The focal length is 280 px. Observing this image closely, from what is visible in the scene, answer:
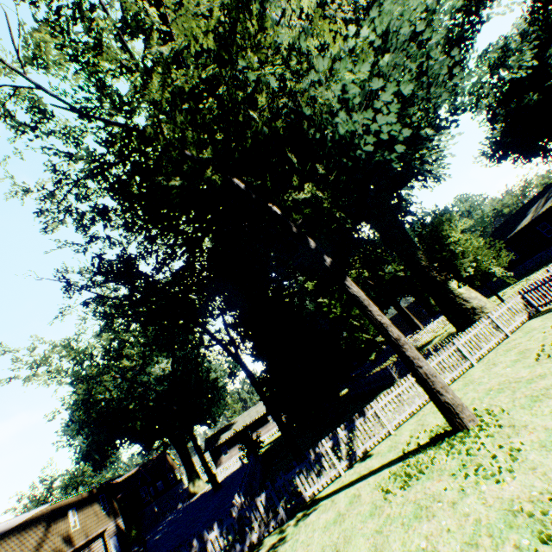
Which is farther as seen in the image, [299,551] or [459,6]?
[459,6]

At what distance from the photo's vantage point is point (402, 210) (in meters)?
35.8

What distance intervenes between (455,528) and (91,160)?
559 inches

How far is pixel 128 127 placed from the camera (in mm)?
9891

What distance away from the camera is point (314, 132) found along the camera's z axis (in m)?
13.4

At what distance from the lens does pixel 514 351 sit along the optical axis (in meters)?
10.7

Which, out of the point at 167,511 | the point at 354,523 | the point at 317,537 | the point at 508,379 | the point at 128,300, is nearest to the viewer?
the point at 354,523

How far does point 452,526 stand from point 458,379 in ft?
29.0

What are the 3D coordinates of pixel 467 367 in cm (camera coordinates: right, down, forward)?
(854, 409, 1228)

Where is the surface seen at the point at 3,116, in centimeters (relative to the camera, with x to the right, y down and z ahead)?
(-897, -524, 909)

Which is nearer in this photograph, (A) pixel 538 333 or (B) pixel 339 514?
(B) pixel 339 514

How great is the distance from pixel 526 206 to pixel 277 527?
4324cm

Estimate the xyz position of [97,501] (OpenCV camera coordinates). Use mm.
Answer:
(-17474, 22128, 27078)

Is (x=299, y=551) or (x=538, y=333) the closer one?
(x=299, y=551)

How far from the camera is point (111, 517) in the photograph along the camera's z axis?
27.8m

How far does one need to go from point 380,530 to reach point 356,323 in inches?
1777

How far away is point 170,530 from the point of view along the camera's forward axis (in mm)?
25453

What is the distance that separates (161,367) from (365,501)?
44.2 m

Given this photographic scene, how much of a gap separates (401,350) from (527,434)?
3197mm

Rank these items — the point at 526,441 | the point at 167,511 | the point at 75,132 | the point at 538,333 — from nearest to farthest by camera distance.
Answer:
the point at 526,441 → the point at 75,132 → the point at 538,333 → the point at 167,511

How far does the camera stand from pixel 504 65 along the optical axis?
25.2 metres

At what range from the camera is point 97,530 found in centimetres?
2514

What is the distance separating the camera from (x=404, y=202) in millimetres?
35438
